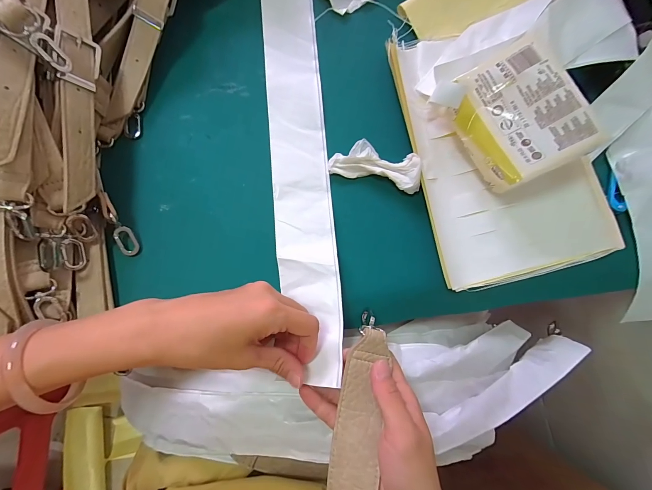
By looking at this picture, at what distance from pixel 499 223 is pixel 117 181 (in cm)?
40.2

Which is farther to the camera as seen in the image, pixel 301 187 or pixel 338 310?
pixel 301 187

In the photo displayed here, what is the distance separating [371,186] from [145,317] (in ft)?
0.768

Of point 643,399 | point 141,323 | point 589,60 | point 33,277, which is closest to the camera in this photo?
point 141,323

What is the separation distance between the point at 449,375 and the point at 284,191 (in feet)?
0.821

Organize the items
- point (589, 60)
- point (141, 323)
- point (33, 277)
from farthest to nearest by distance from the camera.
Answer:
point (589, 60), point (33, 277), point (141, 323)

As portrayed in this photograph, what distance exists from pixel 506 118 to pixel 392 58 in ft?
0.437

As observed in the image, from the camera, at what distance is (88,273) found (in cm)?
27.8

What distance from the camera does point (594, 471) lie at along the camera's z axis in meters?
0.584

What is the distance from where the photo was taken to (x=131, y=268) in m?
0.290

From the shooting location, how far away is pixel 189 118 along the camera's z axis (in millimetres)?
321

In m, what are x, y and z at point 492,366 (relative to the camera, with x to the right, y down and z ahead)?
(0.176, 0.129, 0.315)

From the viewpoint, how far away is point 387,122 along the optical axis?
12.97 inches

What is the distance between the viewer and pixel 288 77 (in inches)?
13.12

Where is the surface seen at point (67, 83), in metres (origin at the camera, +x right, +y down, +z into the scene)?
(-0.222, -0.138, 0.255)

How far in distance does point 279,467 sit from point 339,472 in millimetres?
103

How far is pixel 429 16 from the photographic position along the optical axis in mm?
350

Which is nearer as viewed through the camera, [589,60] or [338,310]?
[338,310]

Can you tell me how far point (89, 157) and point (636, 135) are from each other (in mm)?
547

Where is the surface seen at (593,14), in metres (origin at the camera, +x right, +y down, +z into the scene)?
(0.284, -0.245, 0.316)

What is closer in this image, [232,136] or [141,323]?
[141,323]

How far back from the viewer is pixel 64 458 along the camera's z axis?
868mm

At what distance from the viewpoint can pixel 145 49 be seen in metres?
0.307
